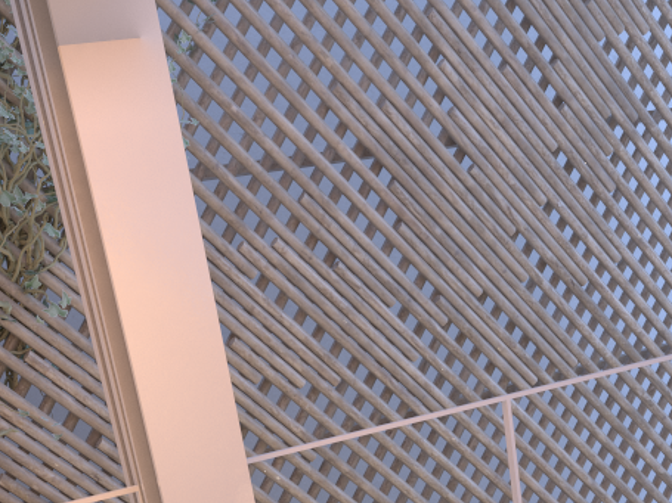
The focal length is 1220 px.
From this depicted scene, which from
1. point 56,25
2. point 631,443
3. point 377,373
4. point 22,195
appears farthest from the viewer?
point 631,443

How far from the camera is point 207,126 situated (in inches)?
152

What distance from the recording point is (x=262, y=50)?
4049 millimetres

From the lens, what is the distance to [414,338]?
164 inches

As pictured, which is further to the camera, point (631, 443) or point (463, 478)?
point (631, 443)

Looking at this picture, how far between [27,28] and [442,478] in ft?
12.9

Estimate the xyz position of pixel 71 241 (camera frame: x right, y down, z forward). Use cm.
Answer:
(-40, -1, 202)

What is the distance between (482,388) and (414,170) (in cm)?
71

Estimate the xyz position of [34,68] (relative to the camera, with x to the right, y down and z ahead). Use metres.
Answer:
(-0.43, -0.23, 2.03)

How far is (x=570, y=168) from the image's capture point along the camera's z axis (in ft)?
15.4

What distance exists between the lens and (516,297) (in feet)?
14.5

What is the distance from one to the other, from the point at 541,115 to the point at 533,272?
1.53 feet

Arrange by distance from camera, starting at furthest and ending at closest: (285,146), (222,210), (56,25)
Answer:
1. (285,146)
2. (222,210)
3. (56,25)

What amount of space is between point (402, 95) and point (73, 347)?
8.29 feet

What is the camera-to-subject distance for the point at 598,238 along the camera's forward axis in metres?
4.68

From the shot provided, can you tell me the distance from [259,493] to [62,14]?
209cm

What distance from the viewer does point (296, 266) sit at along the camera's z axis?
3.96 meters

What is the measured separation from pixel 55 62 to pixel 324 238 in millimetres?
2080

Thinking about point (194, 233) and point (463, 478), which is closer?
point (194, 233)

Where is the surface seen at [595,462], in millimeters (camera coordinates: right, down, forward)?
(952, 702, 4596)

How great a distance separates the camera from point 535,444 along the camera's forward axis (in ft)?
14.8

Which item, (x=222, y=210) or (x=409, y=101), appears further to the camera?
(x=409, y=101)

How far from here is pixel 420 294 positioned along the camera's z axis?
13.8ft
